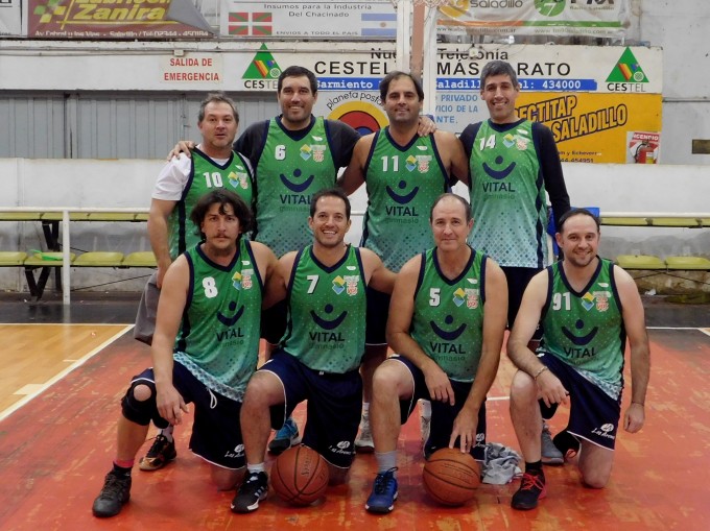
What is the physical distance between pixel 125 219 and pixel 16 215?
1.18 m

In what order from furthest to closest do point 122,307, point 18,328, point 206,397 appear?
point 122,307 → point 18,328 → point 206,397

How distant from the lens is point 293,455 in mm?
3373

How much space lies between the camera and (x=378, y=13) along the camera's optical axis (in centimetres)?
1073

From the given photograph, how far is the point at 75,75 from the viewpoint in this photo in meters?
10.9

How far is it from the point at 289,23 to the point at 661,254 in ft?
17.2

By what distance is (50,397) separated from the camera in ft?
16.4

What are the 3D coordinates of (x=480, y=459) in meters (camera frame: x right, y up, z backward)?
(0.52, -0.81, -3.64)

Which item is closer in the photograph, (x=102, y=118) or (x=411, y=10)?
(x=411, y=10)

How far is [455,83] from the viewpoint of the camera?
35.2ft

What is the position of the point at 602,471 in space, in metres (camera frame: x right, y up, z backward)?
(1.00, -0.83, -3.54)

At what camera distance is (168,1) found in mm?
10703

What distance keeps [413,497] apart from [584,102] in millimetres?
8308

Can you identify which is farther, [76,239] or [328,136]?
[76,239]

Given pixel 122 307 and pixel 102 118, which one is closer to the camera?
pixel 122 307

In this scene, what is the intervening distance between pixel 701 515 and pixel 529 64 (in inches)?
327

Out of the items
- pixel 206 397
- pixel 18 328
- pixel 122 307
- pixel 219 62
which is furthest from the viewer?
pixel 219 62

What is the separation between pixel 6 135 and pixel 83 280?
8.05 feet

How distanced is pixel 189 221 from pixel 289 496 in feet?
4.39

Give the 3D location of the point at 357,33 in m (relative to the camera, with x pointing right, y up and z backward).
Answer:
(0.03, 2.86, -10.76)

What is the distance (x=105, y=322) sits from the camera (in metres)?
7.86

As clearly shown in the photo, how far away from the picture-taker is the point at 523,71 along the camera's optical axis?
1075 centimetres

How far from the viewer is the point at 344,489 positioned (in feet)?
11.6
